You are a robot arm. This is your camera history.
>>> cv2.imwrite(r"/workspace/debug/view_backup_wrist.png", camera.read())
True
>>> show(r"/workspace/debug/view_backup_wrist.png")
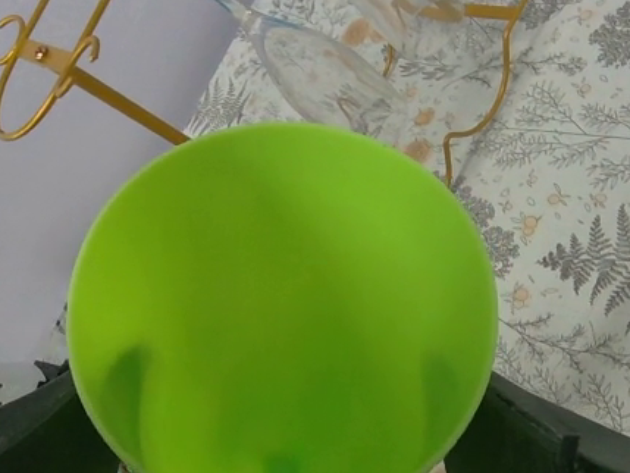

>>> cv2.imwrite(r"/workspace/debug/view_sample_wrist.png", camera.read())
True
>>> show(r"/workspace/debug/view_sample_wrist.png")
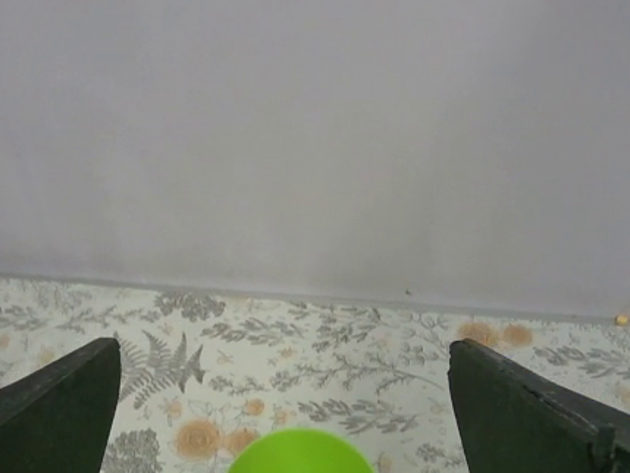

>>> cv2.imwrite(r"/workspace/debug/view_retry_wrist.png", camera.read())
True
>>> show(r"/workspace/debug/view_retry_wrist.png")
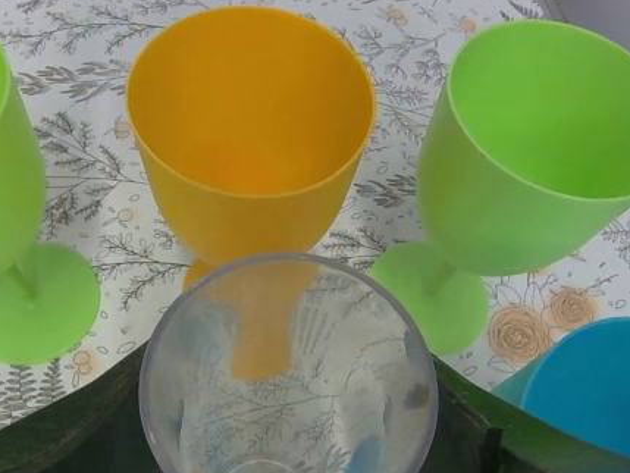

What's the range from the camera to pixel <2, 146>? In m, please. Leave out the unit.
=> 0.183
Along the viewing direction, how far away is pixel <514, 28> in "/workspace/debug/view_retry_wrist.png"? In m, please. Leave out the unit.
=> 0.227
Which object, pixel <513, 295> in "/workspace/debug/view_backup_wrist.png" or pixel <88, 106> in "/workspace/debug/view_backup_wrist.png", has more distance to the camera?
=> pixel <88, 106> in "/workspace/debug/view_backup_wrist.png"
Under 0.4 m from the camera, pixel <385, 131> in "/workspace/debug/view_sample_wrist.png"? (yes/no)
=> No
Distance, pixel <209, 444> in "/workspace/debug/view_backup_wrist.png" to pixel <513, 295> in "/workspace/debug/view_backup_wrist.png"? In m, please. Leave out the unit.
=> 0.348
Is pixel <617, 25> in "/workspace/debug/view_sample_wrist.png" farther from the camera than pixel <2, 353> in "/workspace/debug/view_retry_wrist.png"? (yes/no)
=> Yes
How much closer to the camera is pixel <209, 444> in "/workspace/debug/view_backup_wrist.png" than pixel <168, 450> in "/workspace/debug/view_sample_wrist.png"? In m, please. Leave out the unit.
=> 0.319
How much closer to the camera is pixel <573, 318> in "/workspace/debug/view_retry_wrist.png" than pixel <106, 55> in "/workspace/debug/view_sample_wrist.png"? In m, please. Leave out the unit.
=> 0.139
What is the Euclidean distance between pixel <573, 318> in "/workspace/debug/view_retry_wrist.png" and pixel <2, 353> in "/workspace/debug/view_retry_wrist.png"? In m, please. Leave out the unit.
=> 0.335
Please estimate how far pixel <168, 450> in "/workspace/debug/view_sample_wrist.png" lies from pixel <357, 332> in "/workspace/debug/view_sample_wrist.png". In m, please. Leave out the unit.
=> 0.219
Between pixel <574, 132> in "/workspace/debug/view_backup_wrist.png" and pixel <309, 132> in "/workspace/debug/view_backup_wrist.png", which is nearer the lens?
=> pixel <309, 132> in "/workspace/debug/view_backup_wrist.png"
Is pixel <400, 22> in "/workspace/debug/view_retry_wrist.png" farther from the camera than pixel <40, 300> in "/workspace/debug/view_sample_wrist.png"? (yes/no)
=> No
